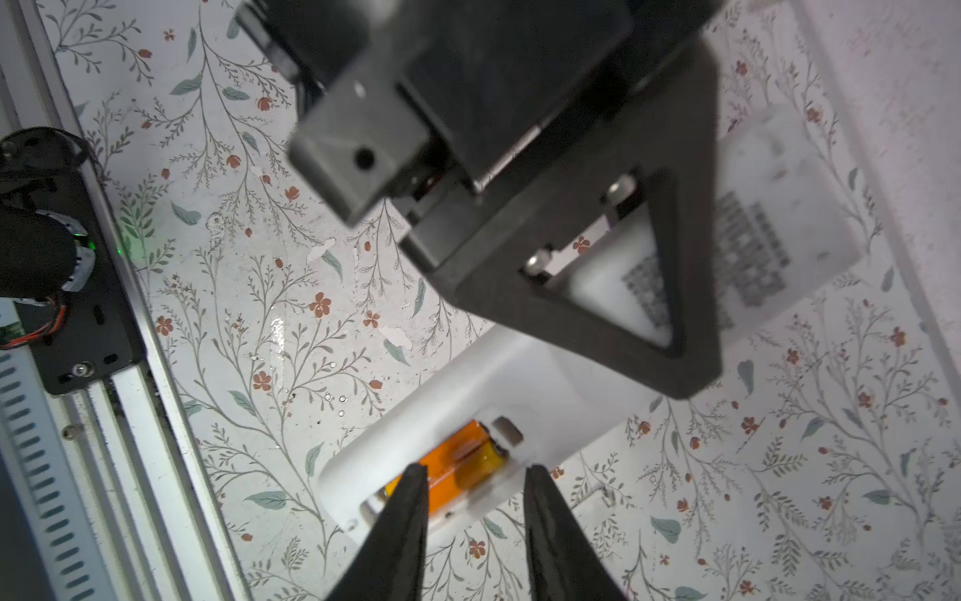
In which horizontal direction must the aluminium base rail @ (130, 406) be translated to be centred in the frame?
right
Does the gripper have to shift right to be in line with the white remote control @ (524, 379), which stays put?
Yes
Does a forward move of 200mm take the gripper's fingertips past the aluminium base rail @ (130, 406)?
Yes
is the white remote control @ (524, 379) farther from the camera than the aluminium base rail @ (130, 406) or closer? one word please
closer
